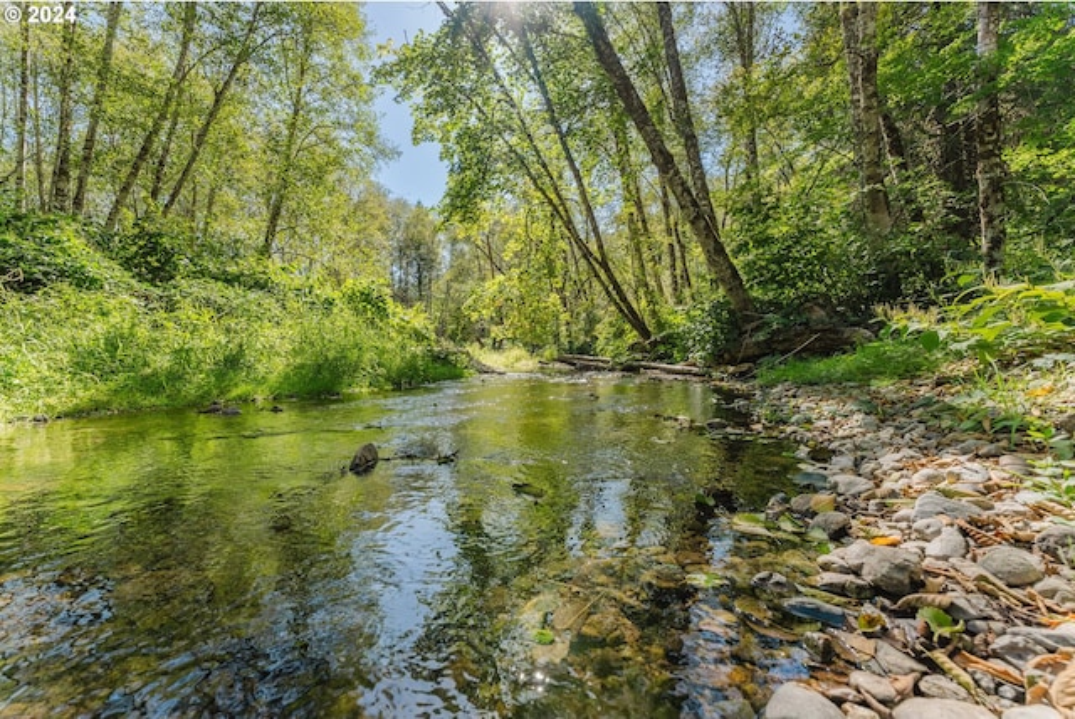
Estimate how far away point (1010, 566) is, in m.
1.864
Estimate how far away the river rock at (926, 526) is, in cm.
230.5
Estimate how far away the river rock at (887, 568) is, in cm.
197.7
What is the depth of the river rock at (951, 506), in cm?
243.4
